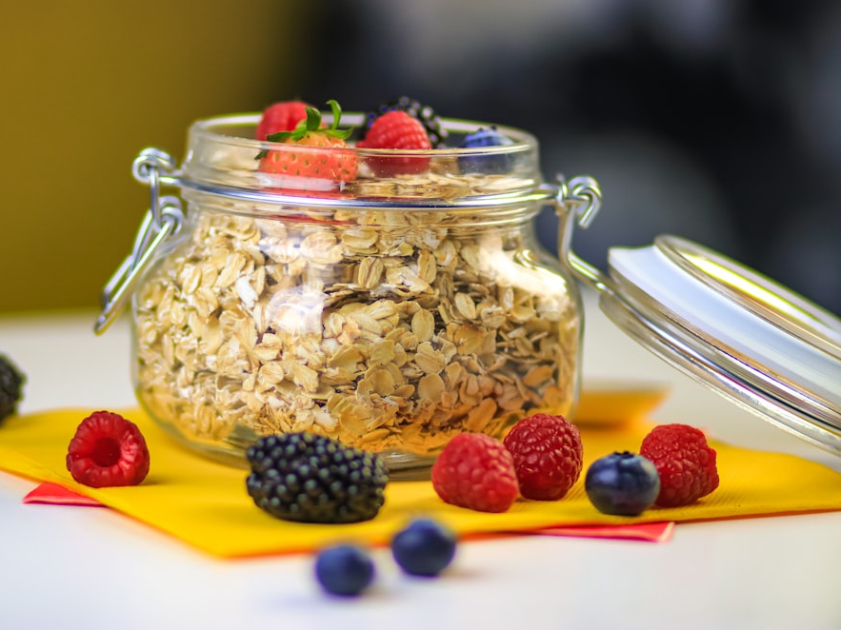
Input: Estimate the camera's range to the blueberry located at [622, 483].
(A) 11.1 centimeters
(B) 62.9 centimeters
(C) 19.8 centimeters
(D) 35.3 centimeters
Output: (D) 35.3 centimeters
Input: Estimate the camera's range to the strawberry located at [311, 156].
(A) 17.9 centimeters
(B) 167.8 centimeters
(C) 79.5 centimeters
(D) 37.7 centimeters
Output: (D) 37.7 centimeters
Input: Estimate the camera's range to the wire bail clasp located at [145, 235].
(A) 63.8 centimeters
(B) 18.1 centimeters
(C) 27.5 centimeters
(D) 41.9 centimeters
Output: (D) 41.9 centimeters
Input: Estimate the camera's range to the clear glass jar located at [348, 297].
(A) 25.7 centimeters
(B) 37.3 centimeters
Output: (B) 37.3 centimeters
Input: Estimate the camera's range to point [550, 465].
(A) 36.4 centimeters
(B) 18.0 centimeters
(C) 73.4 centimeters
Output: (A) 36.4 centimeters
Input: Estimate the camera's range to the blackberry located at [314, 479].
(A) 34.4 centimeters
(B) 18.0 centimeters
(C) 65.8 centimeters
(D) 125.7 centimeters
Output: (A) 34.4 centimeters
